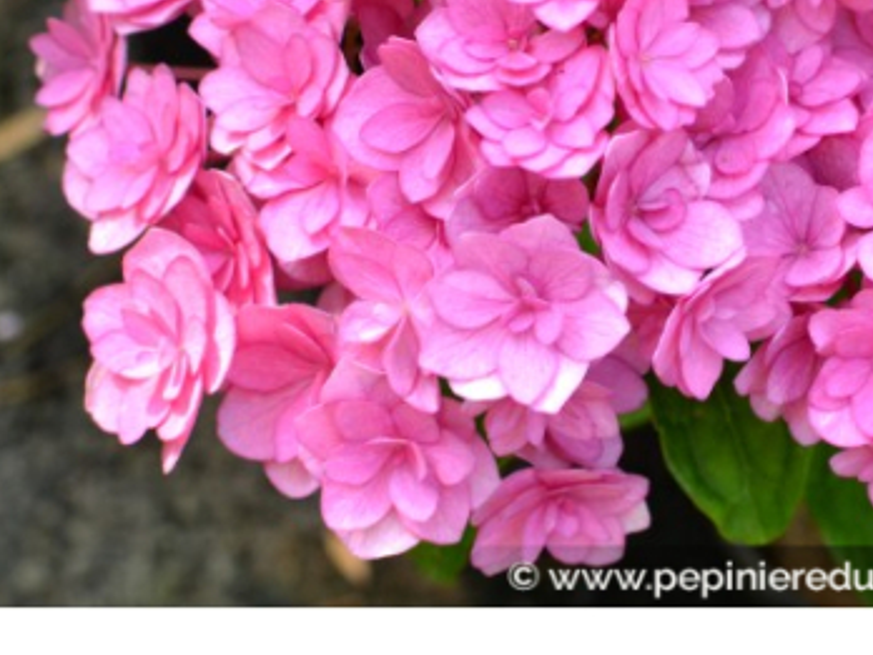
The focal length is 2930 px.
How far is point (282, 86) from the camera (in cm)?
40.8
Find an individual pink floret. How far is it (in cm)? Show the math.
Location: (156, 345)
Edges: (166, 470), (171, 234)
Apparent span = √((171 − 166)² + (470 − 234)²) = 236 px
Actual span ≈ 3.3 cm
Depth = focal length × actual span ÷ apparent span = 2930 × 3.3 ÷ 236 = 41.0 cm
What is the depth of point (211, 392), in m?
0.40
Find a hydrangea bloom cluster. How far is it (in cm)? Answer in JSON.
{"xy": [728, 63], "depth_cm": 40.3}
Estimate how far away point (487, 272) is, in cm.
39.0
